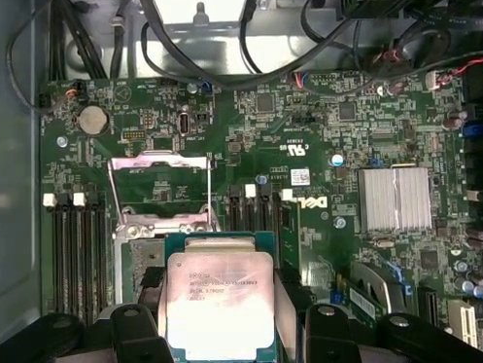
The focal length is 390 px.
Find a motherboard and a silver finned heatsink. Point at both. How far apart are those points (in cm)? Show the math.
Motherboard: at (354, 178), depth ≈ 27.1 cm
Silver finned heatsink: at (395, 199), depth ≈ 26.0 cm
Gap in the image plane ≈ 2.7 cm
Depth gap = 27.1 − 26.0 = 1.1 cm
Straight-line distance = √(gap in the image plane² + depth gap²) = √(2.7² + 1.1²) = 2.9 cm
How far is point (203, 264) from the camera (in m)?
0.154
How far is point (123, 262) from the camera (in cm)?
26.7
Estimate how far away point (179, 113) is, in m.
0.275
